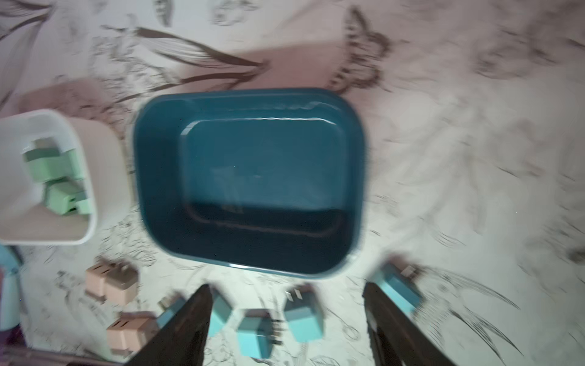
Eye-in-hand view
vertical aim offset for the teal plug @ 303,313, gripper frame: down: 161 millimeters
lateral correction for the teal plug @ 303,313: right
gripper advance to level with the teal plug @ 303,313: 94 millimeters
